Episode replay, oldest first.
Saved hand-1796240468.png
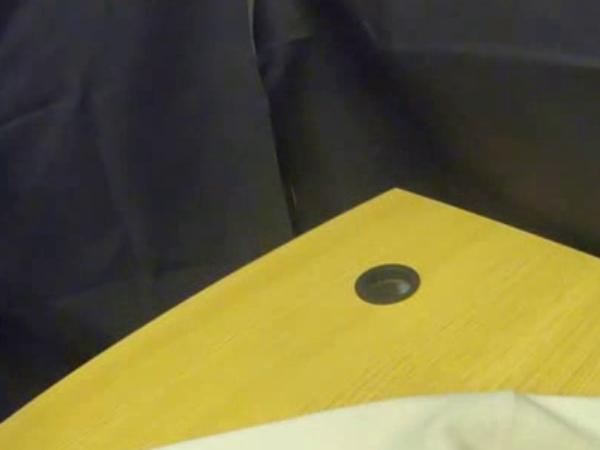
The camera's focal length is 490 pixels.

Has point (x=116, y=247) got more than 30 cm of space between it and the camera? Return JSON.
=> {"value": true}
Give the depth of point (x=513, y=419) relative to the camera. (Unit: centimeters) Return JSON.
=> {"value_cm": 22.9}
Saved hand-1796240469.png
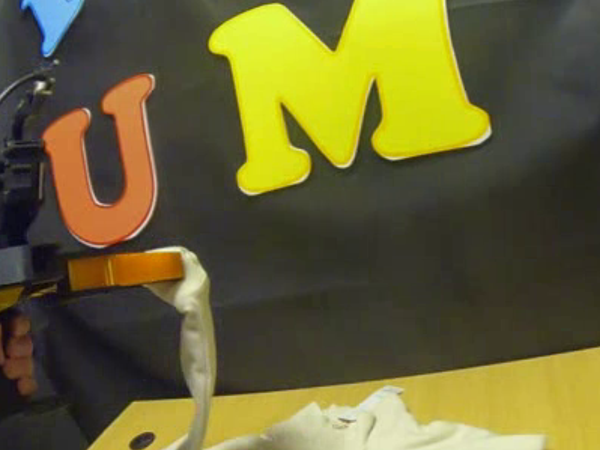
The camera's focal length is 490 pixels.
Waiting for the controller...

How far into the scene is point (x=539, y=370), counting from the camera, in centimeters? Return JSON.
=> {"value_cm": 59.0}
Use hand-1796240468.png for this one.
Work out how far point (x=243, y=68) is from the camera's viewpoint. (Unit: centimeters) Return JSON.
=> {"value_cm": 70.8}
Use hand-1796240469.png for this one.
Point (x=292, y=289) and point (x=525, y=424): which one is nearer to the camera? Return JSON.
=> {"value": "point (x=525, y=424)"}
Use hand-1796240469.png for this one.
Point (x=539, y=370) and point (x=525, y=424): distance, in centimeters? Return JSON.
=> {"value_cm": 13.7}
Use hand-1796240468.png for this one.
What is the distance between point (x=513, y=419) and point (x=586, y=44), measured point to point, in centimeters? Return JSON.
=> {"value_cm": 33.3}
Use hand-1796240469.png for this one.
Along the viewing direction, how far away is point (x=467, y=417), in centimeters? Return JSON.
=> {"value_cm": 54.2}
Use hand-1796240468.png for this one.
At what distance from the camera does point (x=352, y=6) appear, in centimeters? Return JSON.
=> {"value_cm": 54.8}
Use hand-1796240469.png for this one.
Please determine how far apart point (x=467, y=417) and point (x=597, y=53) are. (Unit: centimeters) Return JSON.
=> {"value_cm": 57.8}
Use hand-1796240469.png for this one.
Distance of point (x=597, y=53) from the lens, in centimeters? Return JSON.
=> {"value_cm": 51.4}
